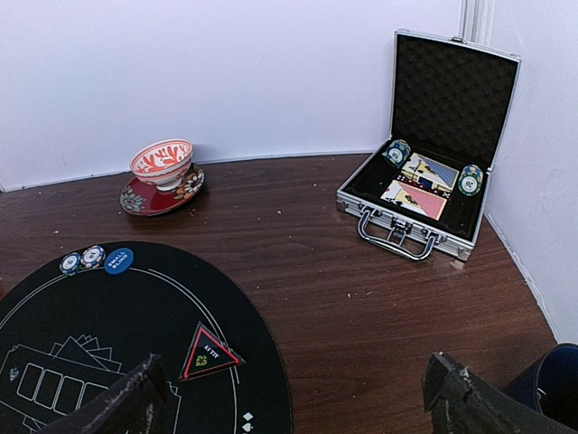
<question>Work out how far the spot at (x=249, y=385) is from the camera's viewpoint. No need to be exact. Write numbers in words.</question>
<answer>twenty-six centimetres</answer>
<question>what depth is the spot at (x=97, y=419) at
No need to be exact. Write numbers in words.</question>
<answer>five centimetres</answer>
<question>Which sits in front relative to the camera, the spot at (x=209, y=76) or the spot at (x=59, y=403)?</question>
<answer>the spot at (x=59, y=403)</answer>
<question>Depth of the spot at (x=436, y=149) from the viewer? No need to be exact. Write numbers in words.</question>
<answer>fifty-one centimetres</answer>
